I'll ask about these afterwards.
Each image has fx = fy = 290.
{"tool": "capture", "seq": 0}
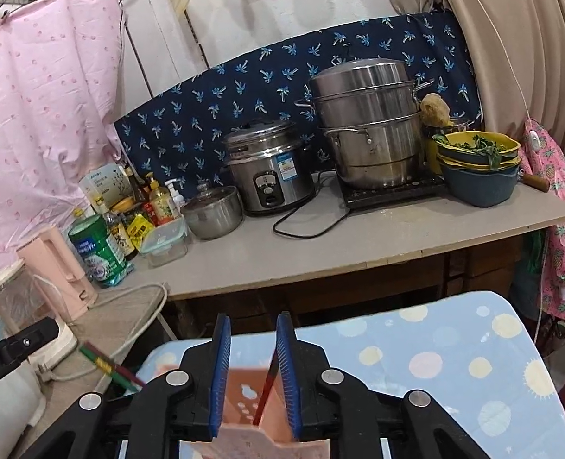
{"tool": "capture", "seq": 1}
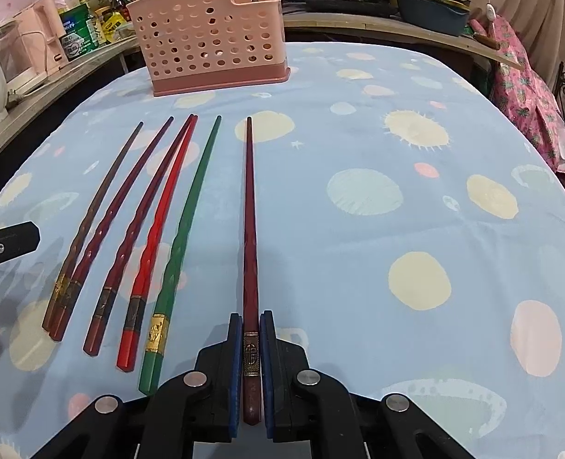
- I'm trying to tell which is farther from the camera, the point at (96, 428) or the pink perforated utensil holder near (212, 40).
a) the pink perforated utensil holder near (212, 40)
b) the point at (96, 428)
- a)
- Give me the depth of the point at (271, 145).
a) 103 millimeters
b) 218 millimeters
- b)
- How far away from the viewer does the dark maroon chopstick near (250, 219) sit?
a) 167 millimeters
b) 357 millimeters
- a)
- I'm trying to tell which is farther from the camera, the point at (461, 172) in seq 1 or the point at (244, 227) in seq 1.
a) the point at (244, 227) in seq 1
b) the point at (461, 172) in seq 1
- b)
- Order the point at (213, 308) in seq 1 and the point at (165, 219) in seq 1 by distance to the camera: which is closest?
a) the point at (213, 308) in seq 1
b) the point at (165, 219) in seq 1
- a)
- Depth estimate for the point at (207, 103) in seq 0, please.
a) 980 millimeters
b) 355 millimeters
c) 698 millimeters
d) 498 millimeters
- a)
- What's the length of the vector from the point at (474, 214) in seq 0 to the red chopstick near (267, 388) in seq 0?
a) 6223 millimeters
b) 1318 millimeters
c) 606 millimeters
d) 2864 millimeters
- c)
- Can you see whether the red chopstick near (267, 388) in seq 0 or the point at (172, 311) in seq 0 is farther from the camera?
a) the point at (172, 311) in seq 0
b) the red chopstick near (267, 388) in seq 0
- a)
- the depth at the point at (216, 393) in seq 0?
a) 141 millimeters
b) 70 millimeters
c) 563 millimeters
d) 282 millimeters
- b)
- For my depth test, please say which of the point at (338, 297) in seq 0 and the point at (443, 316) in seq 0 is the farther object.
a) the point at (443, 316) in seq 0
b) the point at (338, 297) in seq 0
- b)
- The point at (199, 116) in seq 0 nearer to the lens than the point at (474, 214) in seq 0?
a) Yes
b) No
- b)
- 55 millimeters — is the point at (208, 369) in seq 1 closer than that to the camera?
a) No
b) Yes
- a)
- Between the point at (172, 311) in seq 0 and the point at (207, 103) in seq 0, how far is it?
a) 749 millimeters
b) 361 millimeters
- a)
